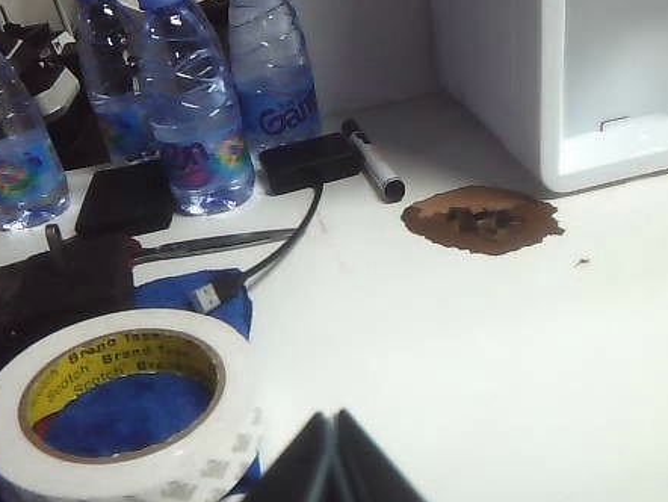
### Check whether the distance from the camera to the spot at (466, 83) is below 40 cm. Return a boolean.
false

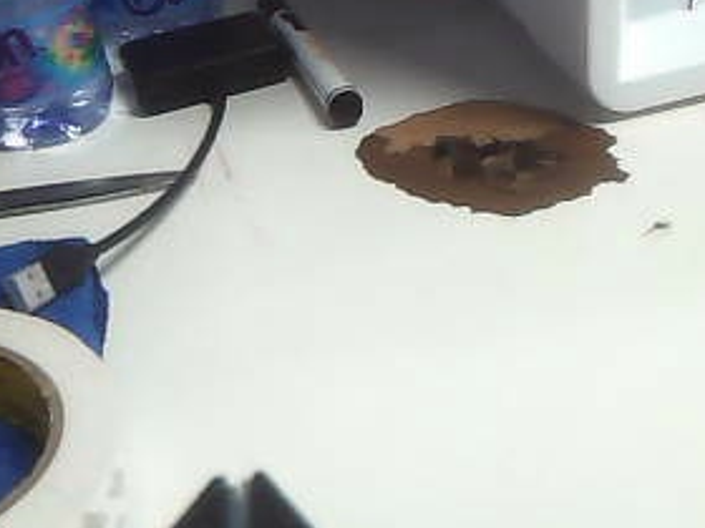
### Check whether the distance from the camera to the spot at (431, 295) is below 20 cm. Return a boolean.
false

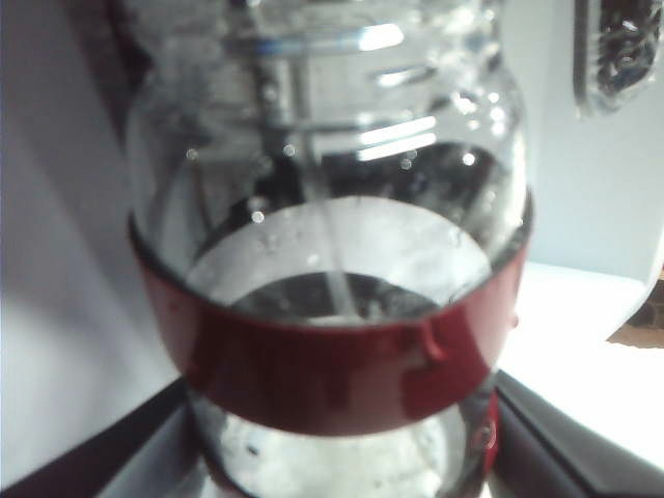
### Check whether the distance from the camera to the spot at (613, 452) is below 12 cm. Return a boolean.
true

